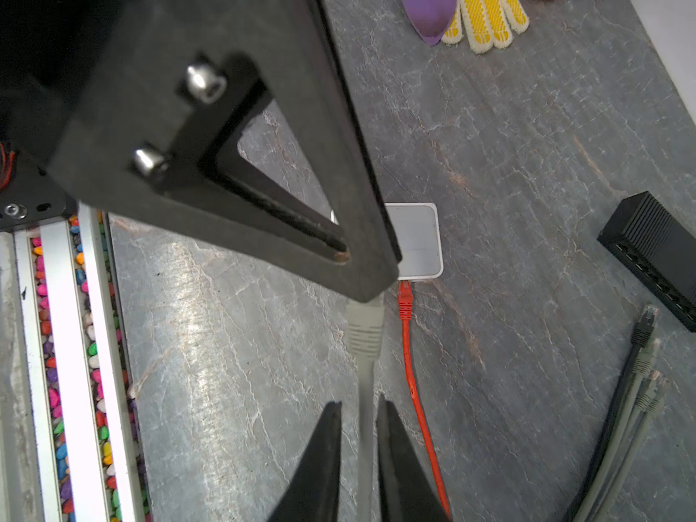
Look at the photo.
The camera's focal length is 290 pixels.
Q1. Work out which of the surface at (538, 198) and the surface at (179, 441) is closer to the camera. Answer in a sentence.
A1. Looking at the surface at (538, 198) and the surface at (179, 441), the camera sits closer to the surface at (179, 441).

Q2. Work out which of the surface at (311, 118) and the surface at (541, 346) is closer to the camera. Answer in a sentence.
A2. Looking at the surface at (311, 118) and the surface at (541, 346), the camera sits closer to the surface at (311, 118).

Q3. What distance separates the surface at (488, 433) from the camera? Answer in a sentence.
A3. The range from the camera to the surface at (488, 433) is 27.2 centimetres.

Q4. Estimate depth: the surface at (566, 273). Answer in a sentence.
A4. The image puts the surface at (566, 273) at a depth of 30.9 centimetres.

Q5. Let me know the depth of the surface at (439, 373). Answer in a sentence.
A5. The surface at (439, 373) appears at a camera distance of 27.7 centimetres.

